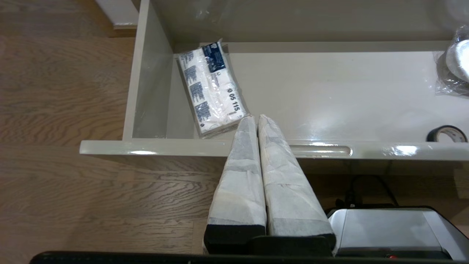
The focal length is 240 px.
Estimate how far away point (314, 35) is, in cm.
53.1
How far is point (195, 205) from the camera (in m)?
0.862
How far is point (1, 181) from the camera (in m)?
0.947
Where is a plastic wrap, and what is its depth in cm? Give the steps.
Pixel: (214, 95)
Edge pixels: (197, 48), (226, 130)
Size in the image = √((226 - 197)² + (130 - 48)²) = 87 px
Real size ≈ 19.4 cm
Depth = focal length × real size / size in the image = 240 × 19.4 / 87 = 53.5 cm
